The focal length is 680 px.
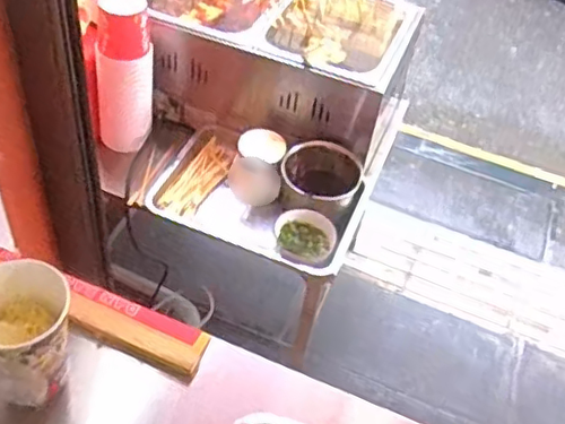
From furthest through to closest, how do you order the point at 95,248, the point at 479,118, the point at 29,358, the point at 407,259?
the point at 479,118, the point at 407,259, the point at 95,248, the point at 29,358

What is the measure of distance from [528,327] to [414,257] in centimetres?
35.3

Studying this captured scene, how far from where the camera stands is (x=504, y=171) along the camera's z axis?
6.999ft

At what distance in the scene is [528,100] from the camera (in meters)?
2.702

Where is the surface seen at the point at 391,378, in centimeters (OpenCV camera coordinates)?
(29.5, 44.9, 186.3)

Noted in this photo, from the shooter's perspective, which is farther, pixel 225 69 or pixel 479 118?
pixel 479 118

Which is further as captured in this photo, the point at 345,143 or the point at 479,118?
the point at 479,118

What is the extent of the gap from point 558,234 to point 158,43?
1355 millimetres

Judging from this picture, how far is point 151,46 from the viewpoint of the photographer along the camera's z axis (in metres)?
1.262

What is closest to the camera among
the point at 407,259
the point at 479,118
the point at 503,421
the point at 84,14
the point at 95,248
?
the point at 95,248

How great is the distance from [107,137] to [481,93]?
1819 millimetres

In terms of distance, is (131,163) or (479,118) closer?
(131,163)

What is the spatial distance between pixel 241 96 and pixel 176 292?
552 millimetres

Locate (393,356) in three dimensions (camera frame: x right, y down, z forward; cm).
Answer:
(30.4, 39.5, 188.3)

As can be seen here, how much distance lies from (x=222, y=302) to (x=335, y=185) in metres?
0.582

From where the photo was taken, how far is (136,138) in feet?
4.403

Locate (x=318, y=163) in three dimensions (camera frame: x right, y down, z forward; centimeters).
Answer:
(6.6, -9.0, 126.7)

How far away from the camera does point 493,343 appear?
1.812 metres

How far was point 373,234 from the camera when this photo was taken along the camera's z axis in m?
1.949

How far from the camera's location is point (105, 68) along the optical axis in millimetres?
1247

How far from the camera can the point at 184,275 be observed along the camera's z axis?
1672mm

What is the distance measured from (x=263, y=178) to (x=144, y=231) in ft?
1.567

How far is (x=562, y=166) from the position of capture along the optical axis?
2.518 meters
